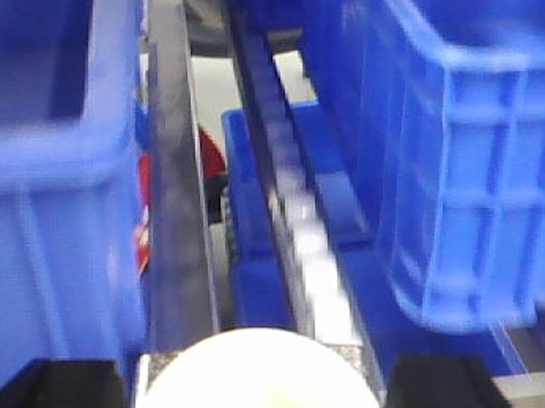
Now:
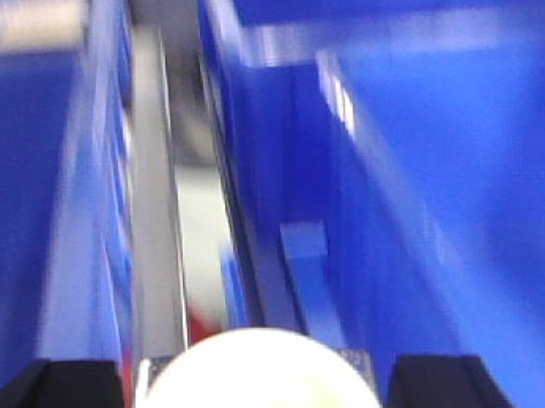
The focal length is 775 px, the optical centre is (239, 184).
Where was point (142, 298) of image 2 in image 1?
[170, 58]
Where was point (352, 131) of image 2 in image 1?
out of view
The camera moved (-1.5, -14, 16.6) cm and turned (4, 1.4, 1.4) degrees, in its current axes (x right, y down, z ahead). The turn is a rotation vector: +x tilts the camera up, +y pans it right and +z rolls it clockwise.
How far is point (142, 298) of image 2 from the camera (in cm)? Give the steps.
Match in image 1: (170, 58)
Lens distortion: small
Corrected for the turn = (170, 58) rotated by (-4, -1.4, -1.4) degrees = (149, 115)
Disparity in y = 115 - 298 = -183 px
Pixels from centre = 115 - 184 = -69 px
Depth = (focal length × move down - pixels from centre × move ahead) / disparity = (775 × (-14) - (-69) × 16.6) / (-183) = (-10850 - (-1145.4)) / (-183) = -9704.6 / (-183) = 53.0 cm
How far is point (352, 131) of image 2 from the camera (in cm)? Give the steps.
Match in image 1: out of view, so can't triangulate
Estimated depth ≈ 43.5 cm
